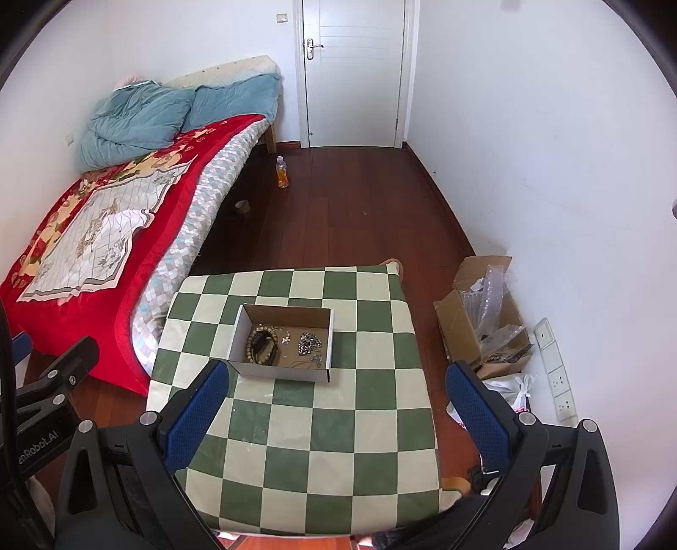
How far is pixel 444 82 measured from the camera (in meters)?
1.105

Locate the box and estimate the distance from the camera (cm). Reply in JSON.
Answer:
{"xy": [282, 342], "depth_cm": 49.1}

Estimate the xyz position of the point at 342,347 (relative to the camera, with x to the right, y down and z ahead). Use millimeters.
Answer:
(11, 114, 488)

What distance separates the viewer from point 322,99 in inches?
67.21

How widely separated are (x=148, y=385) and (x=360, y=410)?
0.562m

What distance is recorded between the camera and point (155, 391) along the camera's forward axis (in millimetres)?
410

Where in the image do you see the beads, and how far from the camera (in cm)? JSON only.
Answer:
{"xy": [261, 342], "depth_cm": 47.5}

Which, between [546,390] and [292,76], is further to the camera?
[292,76]

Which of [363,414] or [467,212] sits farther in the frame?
[467,212]

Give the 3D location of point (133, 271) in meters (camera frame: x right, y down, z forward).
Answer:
(-0.544, -0.044, 0.543)

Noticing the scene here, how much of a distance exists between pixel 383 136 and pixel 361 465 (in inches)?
92.01

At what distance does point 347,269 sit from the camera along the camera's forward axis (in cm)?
60.9

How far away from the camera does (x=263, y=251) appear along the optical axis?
1.252 metres

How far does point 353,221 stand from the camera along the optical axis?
4.596 ft

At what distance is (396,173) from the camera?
1.775 meters

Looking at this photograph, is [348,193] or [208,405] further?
[348,193]

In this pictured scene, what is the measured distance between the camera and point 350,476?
1.119 ft

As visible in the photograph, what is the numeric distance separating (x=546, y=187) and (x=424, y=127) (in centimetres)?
128.1

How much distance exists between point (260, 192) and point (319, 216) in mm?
507
